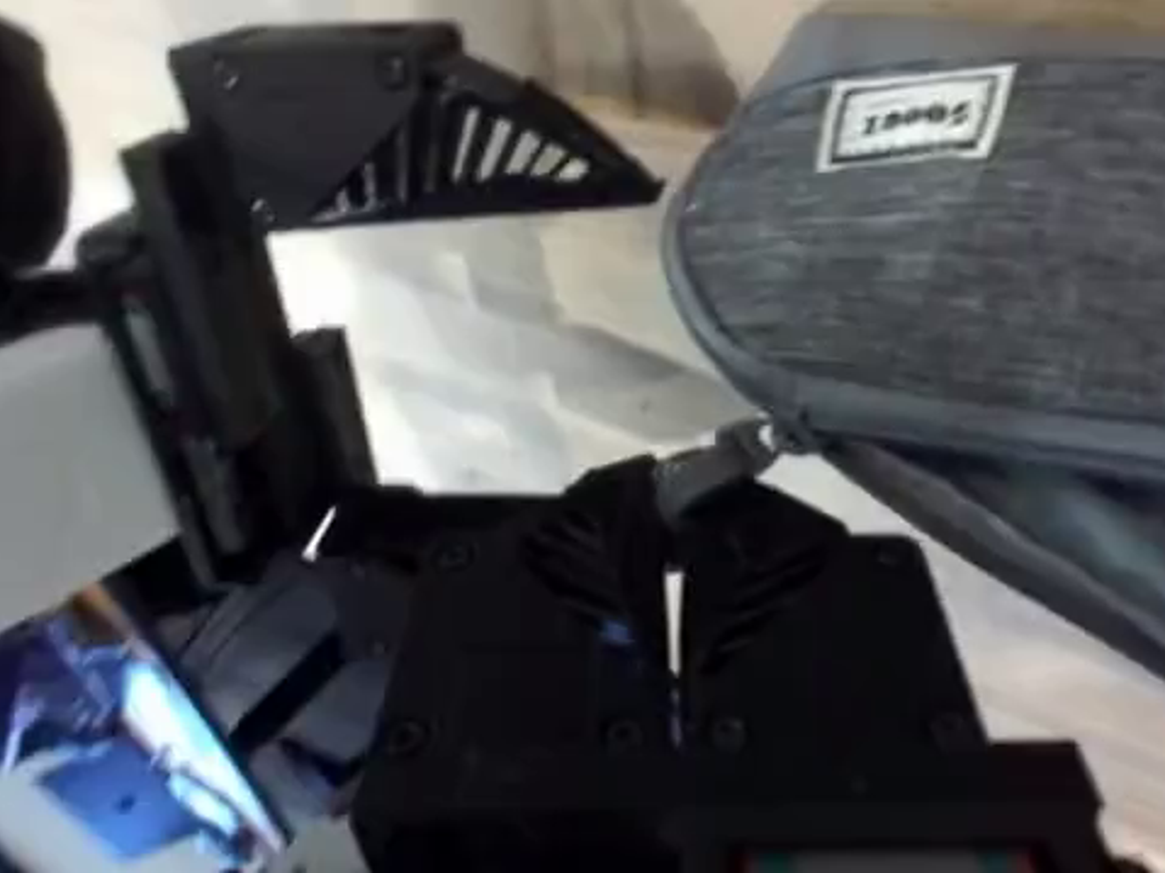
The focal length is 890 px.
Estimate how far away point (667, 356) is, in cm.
31.4
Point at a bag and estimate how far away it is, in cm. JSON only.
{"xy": [1049, 254], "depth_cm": 14.6}
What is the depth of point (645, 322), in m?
0.310
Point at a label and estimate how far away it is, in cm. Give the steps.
Pixel: (918, 117)
Opposite edges: (824, 125), (1003, 110)
Size in the image = √((1003 − 824)² + (125 − 110)²) = 180 px
Real size ≈ 3.6 cm
Depth = focal length × real size ÷ size in the image = 890 × 3.6 ÷ 180 = 17.8 cm
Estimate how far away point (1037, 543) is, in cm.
16.2
